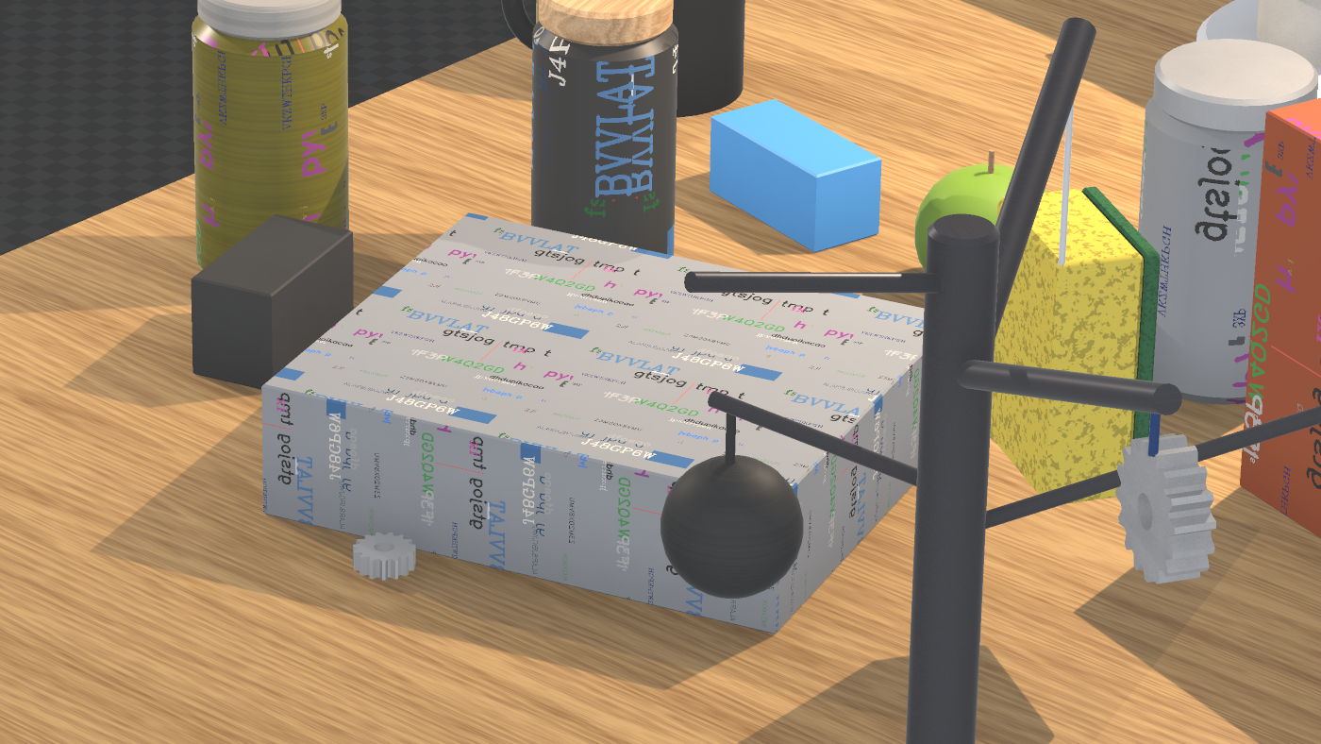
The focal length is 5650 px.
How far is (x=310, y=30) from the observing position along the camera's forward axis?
233.0 centimetres

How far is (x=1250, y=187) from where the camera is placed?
2.253 meters

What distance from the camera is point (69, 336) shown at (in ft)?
7.678

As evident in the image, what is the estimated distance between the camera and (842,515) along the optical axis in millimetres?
2163

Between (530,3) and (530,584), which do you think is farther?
(530,3)

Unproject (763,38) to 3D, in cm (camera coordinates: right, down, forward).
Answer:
(4.8, -15.6, 263.8)

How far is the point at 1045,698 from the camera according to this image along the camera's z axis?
2.082 metres

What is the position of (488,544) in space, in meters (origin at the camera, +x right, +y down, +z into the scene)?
(-0.066, 0.066, 2.161)

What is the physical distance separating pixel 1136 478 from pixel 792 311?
1.673 ft

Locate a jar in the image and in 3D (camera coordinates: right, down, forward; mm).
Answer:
(605, 121), at (-23, -104, 2349)

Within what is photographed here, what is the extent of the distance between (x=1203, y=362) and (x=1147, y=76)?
34.4 cm

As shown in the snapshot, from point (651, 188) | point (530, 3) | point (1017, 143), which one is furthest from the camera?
point (530, 3)

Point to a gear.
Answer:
(384,556)

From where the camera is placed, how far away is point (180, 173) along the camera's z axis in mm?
4188

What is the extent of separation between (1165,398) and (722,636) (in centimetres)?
43.7

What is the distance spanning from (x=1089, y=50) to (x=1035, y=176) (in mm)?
65

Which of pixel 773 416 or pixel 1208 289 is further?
pixel 1208 289

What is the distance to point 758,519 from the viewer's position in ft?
6.407

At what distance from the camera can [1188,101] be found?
2.248 metres
